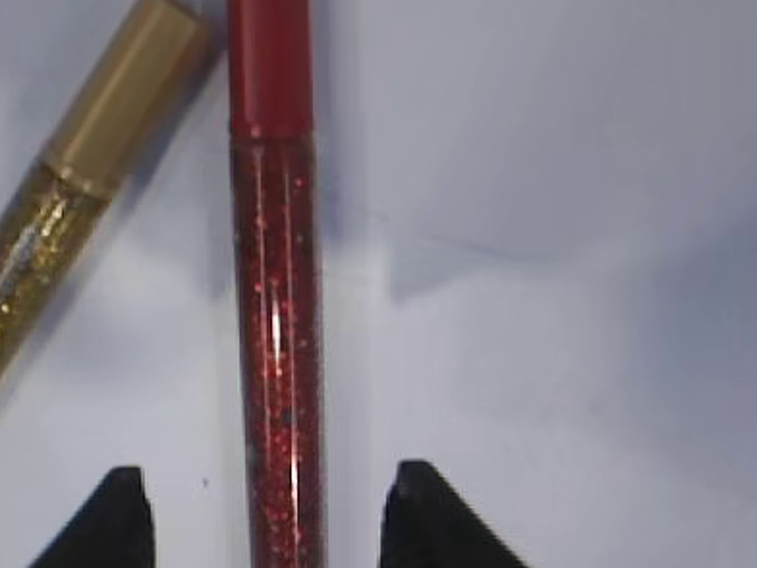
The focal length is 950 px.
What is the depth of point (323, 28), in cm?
15.4
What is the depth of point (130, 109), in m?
0.151
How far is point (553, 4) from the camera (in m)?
0.151
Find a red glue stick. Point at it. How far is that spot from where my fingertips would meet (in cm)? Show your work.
Where the fingertips would meet: at (262, 490), depth ≈ 12.1 cm
Red glue stick: at (279, 312), depth ≈ 16.0 cm
Ahead = object depth − fingertip depth = 16.0 − 12.1 = 3.9 cm
Right of the fingertips ≈ 0.2 cm
Down from the fingertips ≈ -2.2 cm
Distance = √(ahead² + right² + down²) = √(3.9² + 0.2² + (-2.2)²) = 4.5 cm
